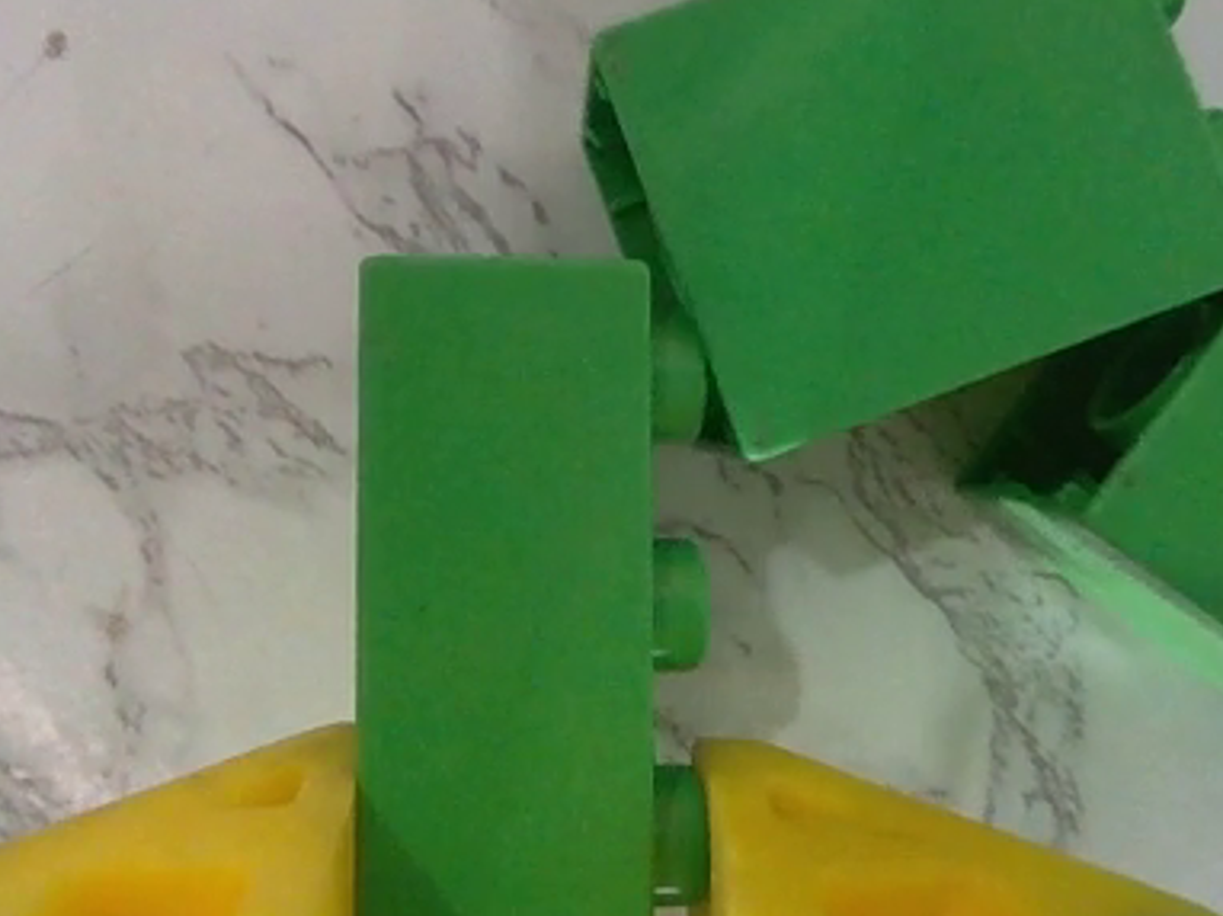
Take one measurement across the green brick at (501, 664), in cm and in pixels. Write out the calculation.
Physical size ≈ 1.9 cm
Endpoints: (356, 664), (651, 664)
Size in pixels = 651 - 356 = 295 px
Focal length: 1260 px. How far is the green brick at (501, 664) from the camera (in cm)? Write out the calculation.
Depth = focal length * physical size / size in pixels = 1260 * 1.9 / 295 = 8.1 cm
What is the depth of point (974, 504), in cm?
11.5
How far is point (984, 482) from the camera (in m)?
0.110
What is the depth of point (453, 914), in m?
0.079
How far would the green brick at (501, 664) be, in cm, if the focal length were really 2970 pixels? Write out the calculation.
Depth = focal length * physical size / size in pixels = 2970 * 1.9 / 295 = 19.1 cm
